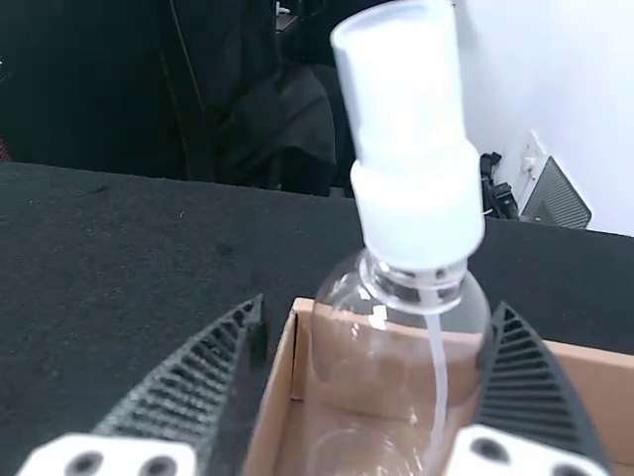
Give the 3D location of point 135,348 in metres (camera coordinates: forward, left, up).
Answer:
(0.185, 0.072, -0.048)

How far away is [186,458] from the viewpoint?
75 millimetres

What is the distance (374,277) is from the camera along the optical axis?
4.11 inches

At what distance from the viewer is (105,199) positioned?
0.259 meters

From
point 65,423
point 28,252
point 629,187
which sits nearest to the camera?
point 65,423

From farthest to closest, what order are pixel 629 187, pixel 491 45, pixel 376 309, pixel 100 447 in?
pixel 491 45 → pixel 629 187 → pixel 376 309 → pixel 100 447

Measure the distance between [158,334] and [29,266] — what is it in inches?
3.19

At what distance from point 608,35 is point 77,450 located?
1047 mm

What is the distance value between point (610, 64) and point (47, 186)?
3.155ft

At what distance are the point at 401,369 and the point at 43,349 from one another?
0.152m

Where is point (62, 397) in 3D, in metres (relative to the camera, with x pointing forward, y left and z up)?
(0.169, 0.093, -0.062)

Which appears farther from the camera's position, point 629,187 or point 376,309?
point 629,187

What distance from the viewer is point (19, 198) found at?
0.843 feet

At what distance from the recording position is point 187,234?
0.239 m

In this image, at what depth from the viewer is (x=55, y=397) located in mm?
169

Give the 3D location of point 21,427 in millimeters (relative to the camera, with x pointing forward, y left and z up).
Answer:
(159, 103, -69)

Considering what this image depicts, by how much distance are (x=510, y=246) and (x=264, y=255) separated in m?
0.136

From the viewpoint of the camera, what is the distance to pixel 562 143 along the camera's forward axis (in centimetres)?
102.2

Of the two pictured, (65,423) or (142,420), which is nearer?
(142,420)

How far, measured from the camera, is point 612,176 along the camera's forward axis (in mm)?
872

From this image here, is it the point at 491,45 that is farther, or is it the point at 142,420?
the point at 491,45

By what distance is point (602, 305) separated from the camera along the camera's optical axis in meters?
0.220
